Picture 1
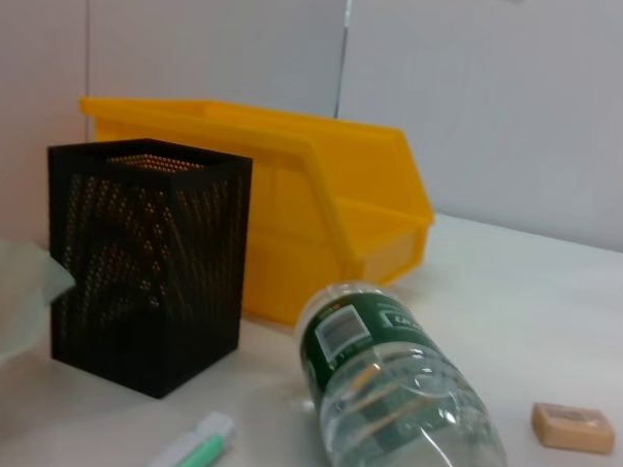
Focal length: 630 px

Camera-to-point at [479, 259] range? 605 mm
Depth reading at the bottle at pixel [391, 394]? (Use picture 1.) 222 mm
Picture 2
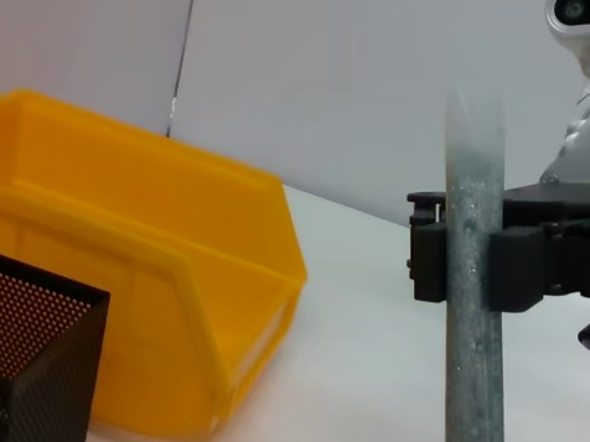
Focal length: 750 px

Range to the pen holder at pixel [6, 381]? 264 mm
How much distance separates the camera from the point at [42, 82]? 605 mm
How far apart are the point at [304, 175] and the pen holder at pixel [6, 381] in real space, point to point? 576 mm
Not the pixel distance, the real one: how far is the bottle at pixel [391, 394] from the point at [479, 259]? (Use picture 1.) 407 mm
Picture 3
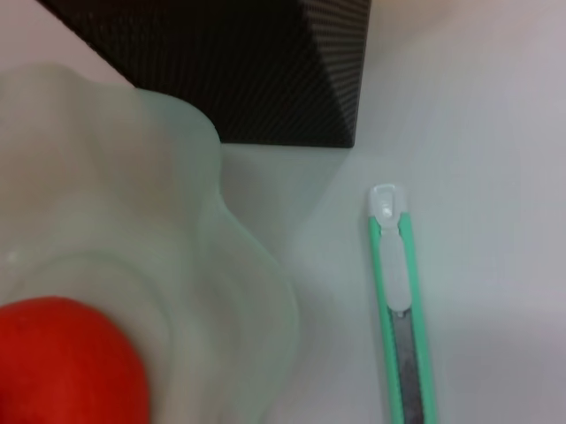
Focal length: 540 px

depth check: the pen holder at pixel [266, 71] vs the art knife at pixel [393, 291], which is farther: The art knife
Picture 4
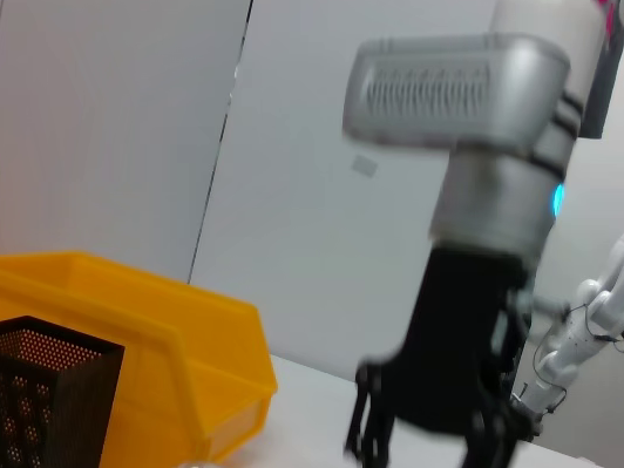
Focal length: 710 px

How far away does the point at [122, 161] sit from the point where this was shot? 753 mm
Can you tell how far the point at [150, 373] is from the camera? 469 mm
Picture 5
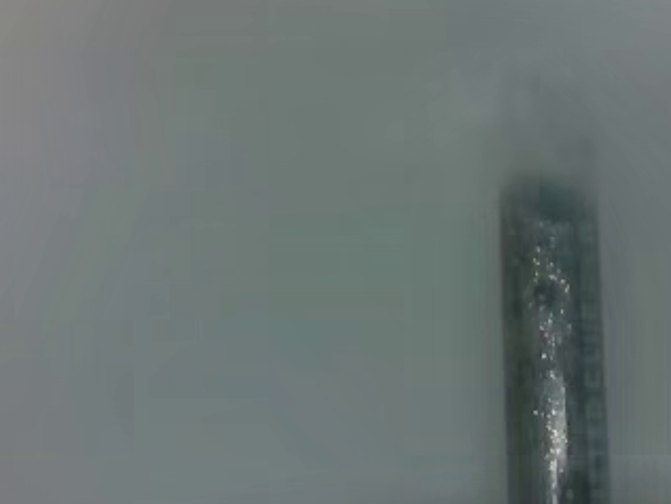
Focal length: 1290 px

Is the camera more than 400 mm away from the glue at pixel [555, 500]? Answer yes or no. No
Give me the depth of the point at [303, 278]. 220 mm
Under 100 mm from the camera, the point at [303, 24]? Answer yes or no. No
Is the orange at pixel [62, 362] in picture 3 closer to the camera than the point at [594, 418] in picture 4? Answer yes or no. Yes
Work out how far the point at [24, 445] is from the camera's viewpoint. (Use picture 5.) 218 mm
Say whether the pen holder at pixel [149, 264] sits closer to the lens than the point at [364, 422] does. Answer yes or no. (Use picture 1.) No
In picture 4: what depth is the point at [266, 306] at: 933 mm
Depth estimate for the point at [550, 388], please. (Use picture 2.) 559 mm
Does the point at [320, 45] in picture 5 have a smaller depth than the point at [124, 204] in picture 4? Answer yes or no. Yes
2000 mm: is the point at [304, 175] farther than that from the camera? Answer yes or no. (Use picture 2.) No
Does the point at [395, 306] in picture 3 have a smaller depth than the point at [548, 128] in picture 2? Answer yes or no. Yes
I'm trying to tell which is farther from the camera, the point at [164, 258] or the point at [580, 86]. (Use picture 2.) The point at [580, 86]
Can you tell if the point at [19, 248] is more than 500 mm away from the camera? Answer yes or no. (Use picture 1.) No
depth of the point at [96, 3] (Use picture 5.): 233 mm
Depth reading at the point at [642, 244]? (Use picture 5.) 217 mm
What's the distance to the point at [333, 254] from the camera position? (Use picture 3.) 215 mm
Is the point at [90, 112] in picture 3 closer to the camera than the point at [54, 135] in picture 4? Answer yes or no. Yes
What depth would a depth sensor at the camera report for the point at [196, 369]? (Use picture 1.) 323 mm
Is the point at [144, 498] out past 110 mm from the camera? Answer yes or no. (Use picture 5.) Yes
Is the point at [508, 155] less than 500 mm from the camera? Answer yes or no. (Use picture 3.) Yes
